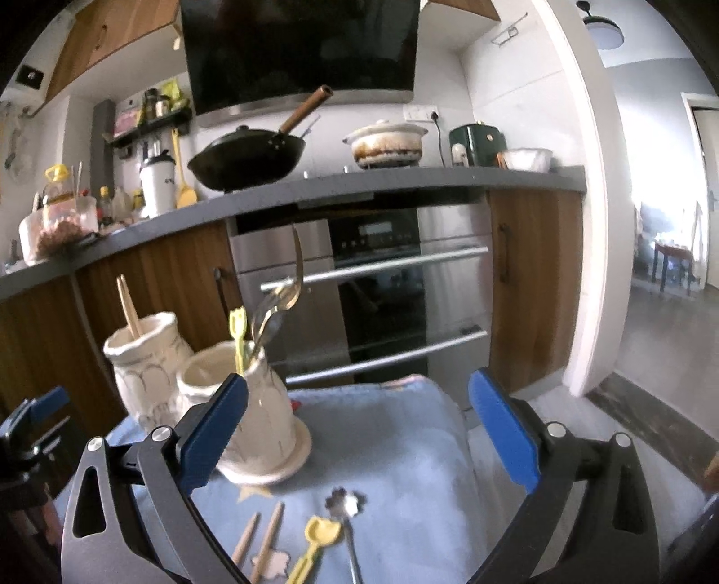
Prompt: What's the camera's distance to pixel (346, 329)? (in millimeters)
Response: 607 millimeters

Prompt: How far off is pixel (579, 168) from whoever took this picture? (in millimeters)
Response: 619 millimeters

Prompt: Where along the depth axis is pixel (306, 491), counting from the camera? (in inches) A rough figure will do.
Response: 8 inches

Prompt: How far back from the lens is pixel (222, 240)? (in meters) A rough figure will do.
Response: 0.50 meters

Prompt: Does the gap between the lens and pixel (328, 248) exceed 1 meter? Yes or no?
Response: No

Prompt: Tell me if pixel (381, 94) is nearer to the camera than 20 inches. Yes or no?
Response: No

